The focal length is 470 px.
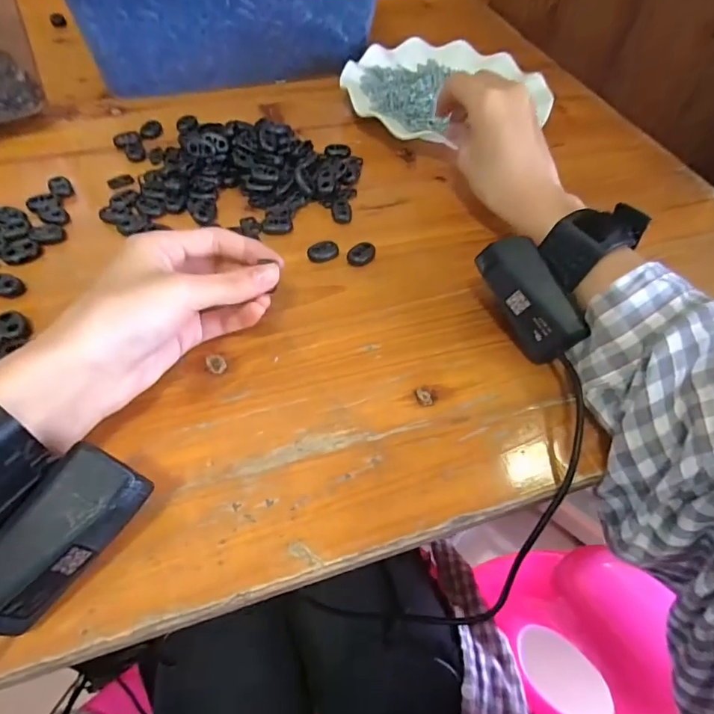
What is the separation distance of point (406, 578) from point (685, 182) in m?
0.439

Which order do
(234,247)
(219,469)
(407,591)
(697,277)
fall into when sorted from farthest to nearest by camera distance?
1. (407,591)
2. (697,277)
3. (234,247)
4. (219,469)

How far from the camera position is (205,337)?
265 millimetres

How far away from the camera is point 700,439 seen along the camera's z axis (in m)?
0.203

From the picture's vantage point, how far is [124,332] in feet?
0.670

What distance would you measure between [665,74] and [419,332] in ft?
1.442

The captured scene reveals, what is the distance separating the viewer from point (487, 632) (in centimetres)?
45.4

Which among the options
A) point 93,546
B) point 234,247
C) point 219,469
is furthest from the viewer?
point 234,247

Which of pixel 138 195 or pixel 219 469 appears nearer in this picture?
pixel 219 469

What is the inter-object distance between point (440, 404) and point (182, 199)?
242 mm

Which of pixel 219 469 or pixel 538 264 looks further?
pixel 538 264

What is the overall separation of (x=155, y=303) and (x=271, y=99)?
0.325 metres

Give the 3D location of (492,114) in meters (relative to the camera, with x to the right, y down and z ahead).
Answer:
(0.088, -0.158, 0.306)

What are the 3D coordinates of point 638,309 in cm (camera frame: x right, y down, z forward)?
(13.8, -2.3, 22.9)

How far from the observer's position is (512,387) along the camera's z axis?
0.868 ft

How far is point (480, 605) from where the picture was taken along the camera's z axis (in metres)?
0.473

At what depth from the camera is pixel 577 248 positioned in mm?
273

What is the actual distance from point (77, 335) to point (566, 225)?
0.265m

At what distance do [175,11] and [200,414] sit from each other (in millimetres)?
354

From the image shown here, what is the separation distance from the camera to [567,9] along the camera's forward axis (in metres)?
0.537

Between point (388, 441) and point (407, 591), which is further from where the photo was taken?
point (407, 591)

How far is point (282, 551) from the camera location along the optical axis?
208mm

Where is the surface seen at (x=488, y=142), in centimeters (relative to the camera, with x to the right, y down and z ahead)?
(8.7, -14.3, 31.2)
